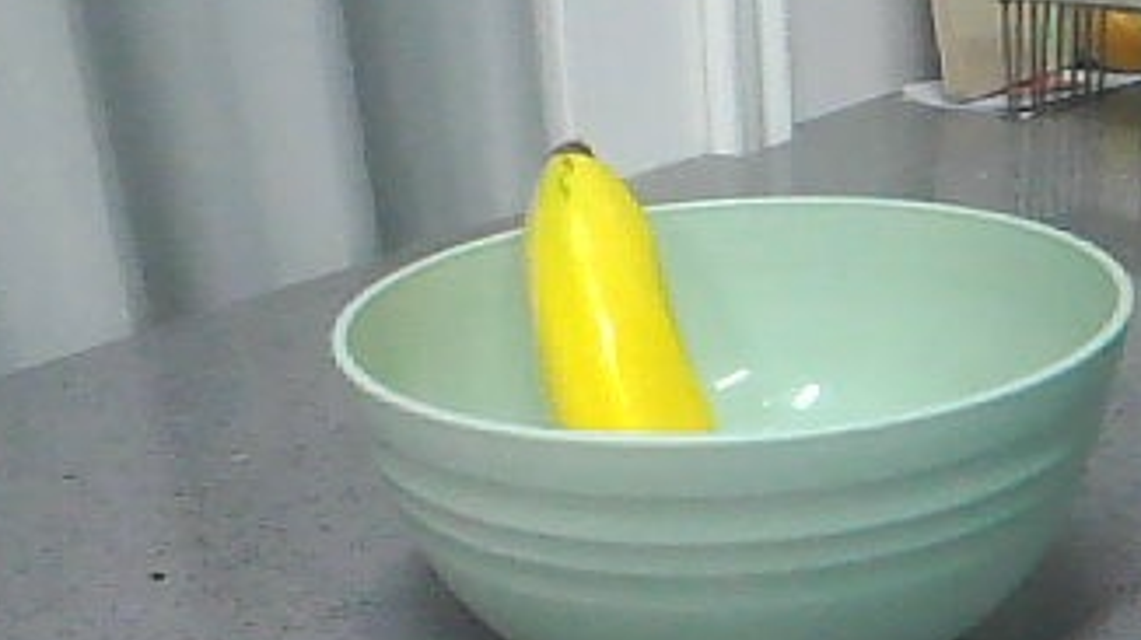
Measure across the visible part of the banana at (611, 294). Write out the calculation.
True span ≈ 3.8 cm
Edges: (537, 321), (663, 277)
Span in pixels = sqrt((663 - 537)^2 + (321 - 277)^2) = 133 px
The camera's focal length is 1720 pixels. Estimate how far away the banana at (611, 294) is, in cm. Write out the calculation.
Depth = focal length * true span / span in pixels = 1720 * 3.8 / 133 = 49.1 cm
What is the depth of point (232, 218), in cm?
81.1
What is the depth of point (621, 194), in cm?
49.3
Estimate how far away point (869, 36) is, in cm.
110.7
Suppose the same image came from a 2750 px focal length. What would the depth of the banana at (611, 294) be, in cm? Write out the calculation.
Depth = focal length * true span / span in pixels = 2750 * 3.8 / 133 = 78.6 cm
